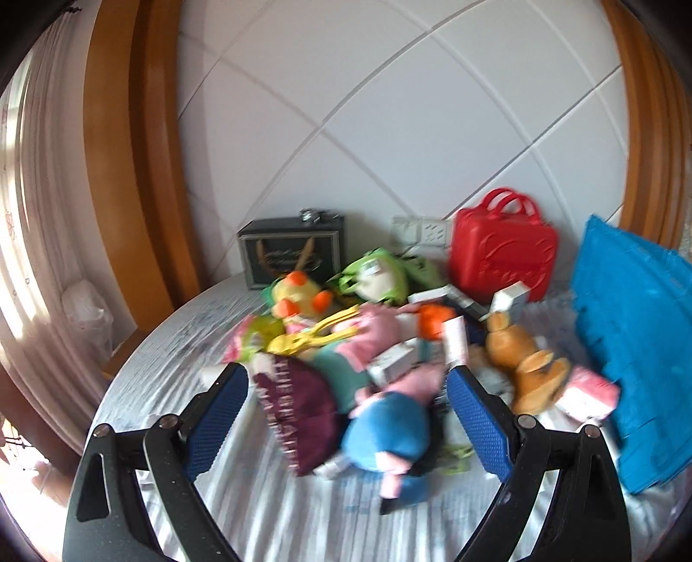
[request] Estimate how far from the lens the spot at (309,158) is. Report lengths in millimetres. Answer in a sentence.
[reply] From the look of it, the spot at (309,158) is 639 mm from the camera.
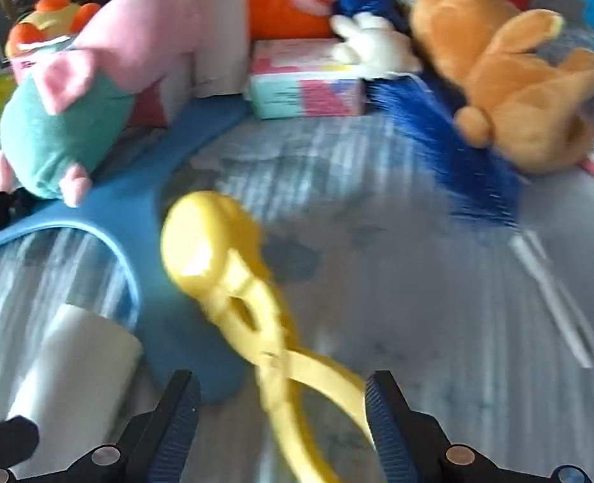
[request] Estimate how far from the lens the spot at (210,284) is. Report lengths in millimetres. Answer in a sentence.
[reply] From the look of it, the spot at (210,284) is 171 mm from the camera.
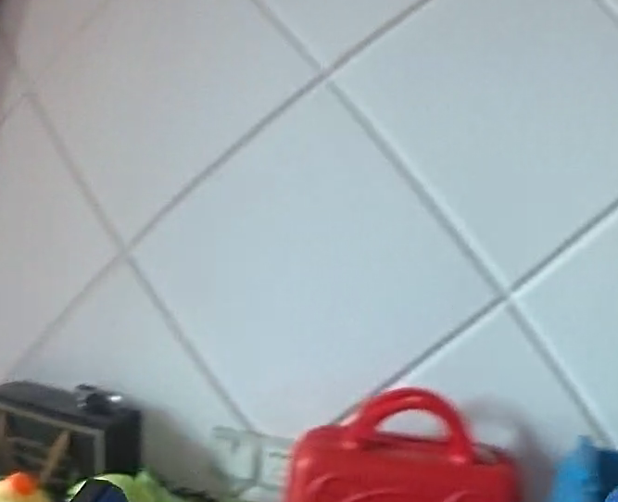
[request] Estimate how far from the lens the spot at (179,367) is. Report lengths in millimetres. Answer in a sentence.
[reply] From the look of it, the spot at (179,367) is 870 mm from the camera.
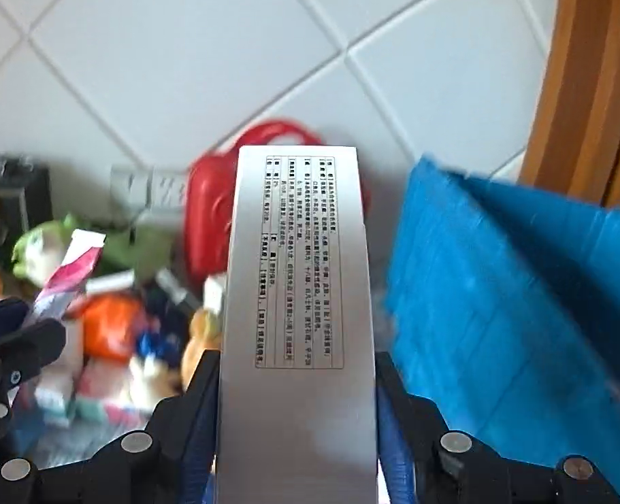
[request] Estimate how far from the lens the spot at (106,305) is. Report lengths in millimetres. Answer in a sentence.
[reply] From the look of it, the spot at (106,305) is 484 mm from the camera.
